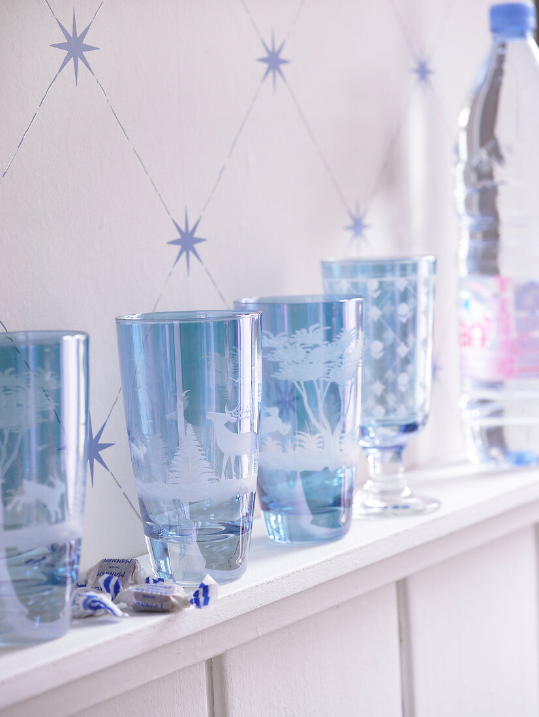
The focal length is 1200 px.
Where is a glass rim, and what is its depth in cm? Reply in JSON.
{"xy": [186, 316], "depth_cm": 66.6}
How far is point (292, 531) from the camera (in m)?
0.713
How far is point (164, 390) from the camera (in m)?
0.623
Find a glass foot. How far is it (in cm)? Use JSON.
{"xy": [392, 503], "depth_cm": 79.5}
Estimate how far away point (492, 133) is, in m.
0.953
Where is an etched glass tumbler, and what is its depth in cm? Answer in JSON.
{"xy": [194, 436], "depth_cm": 62.5}
